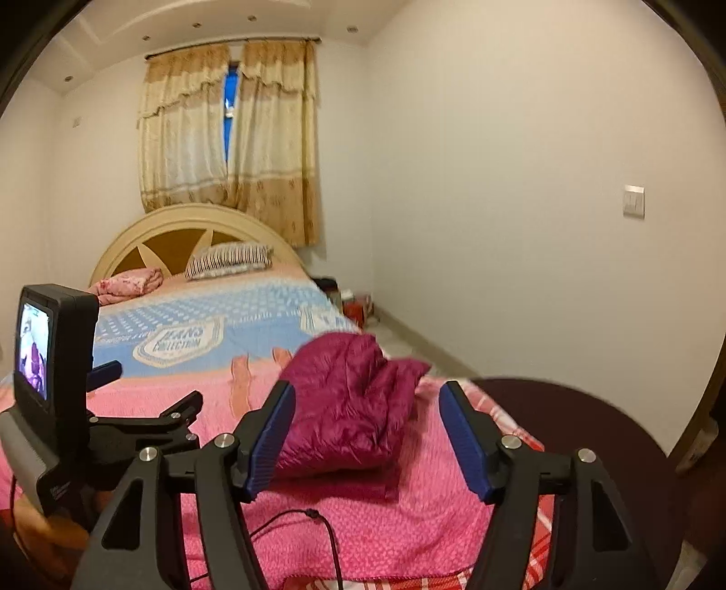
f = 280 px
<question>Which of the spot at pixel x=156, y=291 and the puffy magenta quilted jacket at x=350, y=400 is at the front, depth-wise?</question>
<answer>the puffy magenta quilted jacket at x=350, y=400</answer>
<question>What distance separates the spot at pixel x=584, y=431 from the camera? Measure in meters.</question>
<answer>0.374 m</answer>
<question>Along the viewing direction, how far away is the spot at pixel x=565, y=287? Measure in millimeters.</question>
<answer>901 mm</answer>
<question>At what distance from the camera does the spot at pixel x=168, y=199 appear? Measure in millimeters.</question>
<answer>1630 mm</answer>
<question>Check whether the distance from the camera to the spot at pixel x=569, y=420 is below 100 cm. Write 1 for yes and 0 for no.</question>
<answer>1</answer>
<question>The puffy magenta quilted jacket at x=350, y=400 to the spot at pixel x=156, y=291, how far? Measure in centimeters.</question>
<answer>164.7 cm</answer>
